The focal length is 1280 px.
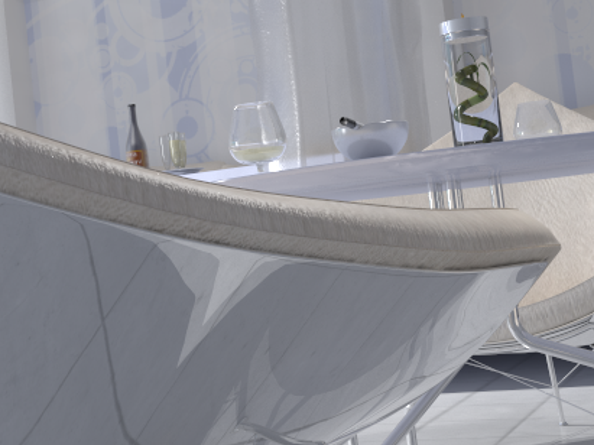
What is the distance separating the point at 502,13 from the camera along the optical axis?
5.71 metres

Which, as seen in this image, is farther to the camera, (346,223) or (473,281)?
(473,281)

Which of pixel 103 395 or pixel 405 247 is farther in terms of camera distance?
pixel 405 247

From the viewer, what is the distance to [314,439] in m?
0.99

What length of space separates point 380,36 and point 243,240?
4.09 m

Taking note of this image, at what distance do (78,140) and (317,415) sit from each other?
563 centimetres

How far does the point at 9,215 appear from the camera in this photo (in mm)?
727

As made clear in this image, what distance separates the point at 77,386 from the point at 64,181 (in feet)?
0.47

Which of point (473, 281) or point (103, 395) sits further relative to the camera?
point (473, 281)

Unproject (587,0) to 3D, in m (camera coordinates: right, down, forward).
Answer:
(1.22, -0.94, 5.59)

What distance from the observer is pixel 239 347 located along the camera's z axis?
82 centimetres

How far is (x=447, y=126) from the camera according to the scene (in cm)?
560

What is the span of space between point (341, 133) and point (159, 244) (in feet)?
2.10

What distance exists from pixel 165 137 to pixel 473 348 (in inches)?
155

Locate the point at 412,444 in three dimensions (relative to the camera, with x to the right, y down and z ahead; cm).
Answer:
(17, 33, 197)

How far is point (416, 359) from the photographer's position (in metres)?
1.00

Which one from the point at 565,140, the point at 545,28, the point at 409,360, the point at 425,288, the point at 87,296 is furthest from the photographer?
the point at 545,28

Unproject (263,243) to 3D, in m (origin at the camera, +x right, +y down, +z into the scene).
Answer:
(-0.02, 0.01, 0.78)

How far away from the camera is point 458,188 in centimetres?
168

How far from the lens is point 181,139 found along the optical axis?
16.2 feet

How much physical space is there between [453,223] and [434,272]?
2.0 inches

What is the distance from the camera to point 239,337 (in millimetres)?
817

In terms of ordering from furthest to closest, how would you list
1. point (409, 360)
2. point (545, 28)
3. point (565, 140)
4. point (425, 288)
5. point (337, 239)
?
point (545, 28)
point (565, 140)
point (409, 360)
point (425, 288)
point (337, 239)
